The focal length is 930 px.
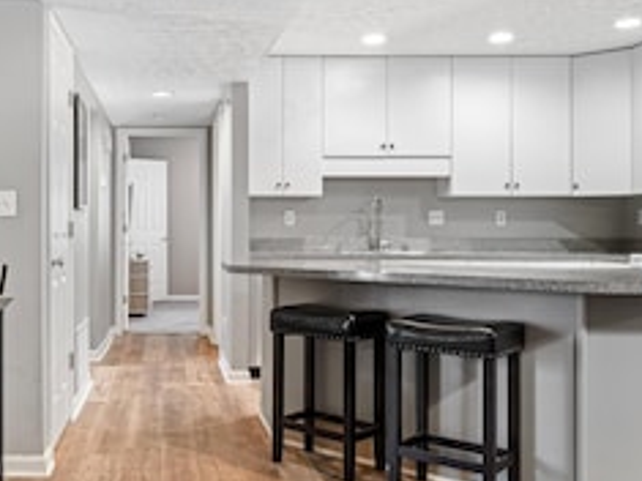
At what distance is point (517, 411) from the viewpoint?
385 cm

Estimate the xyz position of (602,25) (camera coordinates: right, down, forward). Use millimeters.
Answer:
(1613, -1271, 5861)

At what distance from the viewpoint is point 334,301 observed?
4.64 m

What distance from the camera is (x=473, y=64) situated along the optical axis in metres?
6.64

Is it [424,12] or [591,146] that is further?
[591,146]

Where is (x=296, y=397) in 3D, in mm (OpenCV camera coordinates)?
(-144, 792, 4765)

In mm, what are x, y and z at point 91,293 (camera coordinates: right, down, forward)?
(-1725, 401, 6785)

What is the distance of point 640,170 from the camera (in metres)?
6.49

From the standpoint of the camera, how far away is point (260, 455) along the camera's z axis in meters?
4.47

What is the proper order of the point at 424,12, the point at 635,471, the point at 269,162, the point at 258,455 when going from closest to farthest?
the point at 635,471 → the point at 258,455 → the point at 424,12 → the point at 269,162

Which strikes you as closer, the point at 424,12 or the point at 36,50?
the point at 36,50

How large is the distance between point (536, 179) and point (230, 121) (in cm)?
212

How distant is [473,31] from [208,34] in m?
1.97

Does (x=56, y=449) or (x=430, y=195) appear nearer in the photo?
(x=56, y=449)

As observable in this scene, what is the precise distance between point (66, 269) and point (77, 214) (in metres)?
0.86

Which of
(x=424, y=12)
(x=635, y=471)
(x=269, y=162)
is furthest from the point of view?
(x=269, y=162)

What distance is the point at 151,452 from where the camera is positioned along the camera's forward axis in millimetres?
4421

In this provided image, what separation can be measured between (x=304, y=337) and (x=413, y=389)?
0.57m

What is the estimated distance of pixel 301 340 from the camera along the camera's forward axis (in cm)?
479

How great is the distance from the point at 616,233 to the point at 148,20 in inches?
164

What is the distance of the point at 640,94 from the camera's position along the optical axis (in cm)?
650

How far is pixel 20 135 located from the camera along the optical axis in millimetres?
3821

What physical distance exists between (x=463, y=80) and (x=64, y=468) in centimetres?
395
